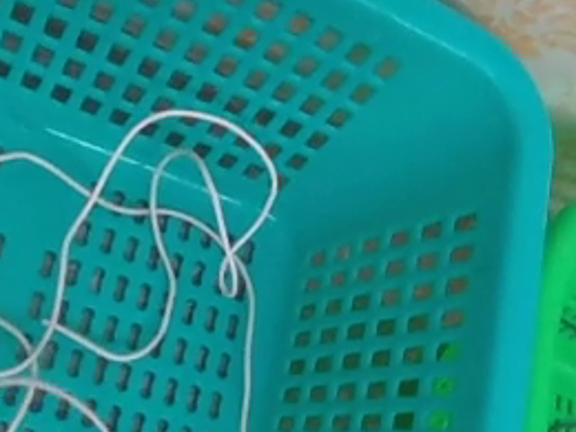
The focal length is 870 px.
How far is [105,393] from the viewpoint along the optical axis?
0.289 metres

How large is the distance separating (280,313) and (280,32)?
0.107 meters

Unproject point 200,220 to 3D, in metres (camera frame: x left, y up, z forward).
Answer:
(0.033, -0.002, 0.325)

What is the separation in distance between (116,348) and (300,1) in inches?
5.07

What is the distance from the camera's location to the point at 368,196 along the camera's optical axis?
1.010 ft

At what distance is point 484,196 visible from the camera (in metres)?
0.274

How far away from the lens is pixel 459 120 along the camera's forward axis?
28.1 cm

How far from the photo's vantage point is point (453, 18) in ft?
0.894

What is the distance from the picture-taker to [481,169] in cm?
27.9

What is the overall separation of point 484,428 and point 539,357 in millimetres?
35

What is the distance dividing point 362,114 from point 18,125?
0.117 metres

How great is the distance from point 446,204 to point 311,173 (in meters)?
0.056

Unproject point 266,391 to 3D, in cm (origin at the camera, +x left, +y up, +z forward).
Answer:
(0.8, -6.4, 31.3)

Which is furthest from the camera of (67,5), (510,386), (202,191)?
(202,191)

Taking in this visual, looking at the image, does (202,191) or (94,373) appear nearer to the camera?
(94,373)

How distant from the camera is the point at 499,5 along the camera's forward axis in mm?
296

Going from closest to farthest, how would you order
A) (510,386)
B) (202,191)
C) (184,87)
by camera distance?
(510,386)
(184,87)
(202,191)

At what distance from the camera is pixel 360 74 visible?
0.918 feet

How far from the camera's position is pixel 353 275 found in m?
0.305

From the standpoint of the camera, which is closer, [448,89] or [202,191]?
[448,89]

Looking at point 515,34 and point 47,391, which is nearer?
point 47,391

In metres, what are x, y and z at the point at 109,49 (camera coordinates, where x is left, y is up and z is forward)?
(0.056, 0.052, 0.279)

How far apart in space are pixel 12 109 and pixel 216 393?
122 millimetres
